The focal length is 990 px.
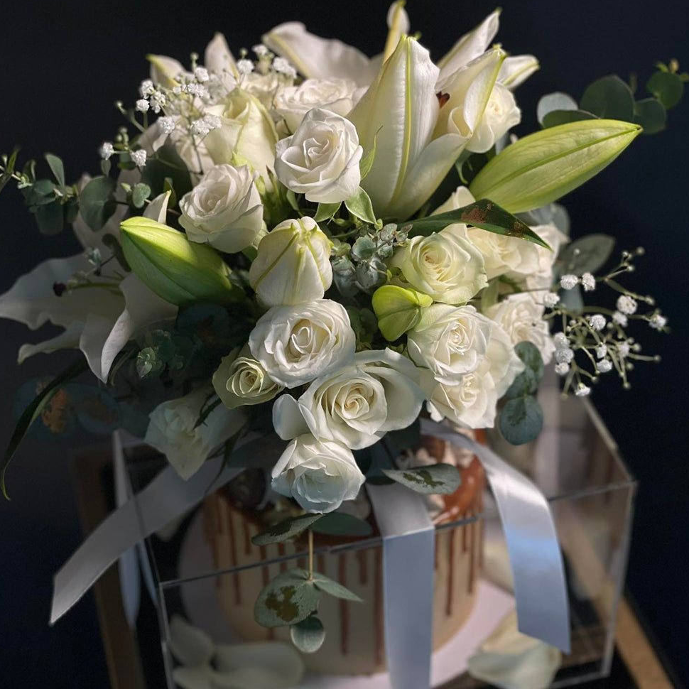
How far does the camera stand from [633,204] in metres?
1.14

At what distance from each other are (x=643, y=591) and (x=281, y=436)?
796 millimetres

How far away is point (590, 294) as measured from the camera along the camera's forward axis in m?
1.13

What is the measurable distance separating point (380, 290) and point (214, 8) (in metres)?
0.67

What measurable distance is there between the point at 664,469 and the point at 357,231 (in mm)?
746

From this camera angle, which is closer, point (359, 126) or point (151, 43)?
point (359, 126)

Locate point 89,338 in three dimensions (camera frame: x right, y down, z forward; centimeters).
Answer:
(-16, 0, 62)

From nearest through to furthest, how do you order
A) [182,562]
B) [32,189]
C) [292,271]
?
[292,271]
[32,189]
[182,562]

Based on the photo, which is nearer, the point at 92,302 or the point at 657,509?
the point at 92,302

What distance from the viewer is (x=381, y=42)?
3.81 ft

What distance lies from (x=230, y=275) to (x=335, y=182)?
4.2 inches

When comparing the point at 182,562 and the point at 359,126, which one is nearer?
the point at 359,126

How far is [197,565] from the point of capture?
0.81 metres

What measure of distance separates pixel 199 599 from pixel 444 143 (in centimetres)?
42

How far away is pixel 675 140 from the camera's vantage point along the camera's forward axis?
3.60 feet

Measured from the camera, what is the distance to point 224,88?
67 cm

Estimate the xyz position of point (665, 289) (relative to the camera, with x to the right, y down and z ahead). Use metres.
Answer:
(0.37, -0.06, 1.15)

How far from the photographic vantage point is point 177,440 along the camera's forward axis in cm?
63

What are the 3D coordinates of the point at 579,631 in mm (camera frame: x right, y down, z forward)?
(211, 258, 889)

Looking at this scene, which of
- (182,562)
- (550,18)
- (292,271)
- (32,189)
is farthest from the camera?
(550,18)

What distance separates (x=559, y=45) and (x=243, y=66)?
0.56m

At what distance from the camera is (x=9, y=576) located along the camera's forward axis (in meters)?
1.18

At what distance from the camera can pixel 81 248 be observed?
4.14ft
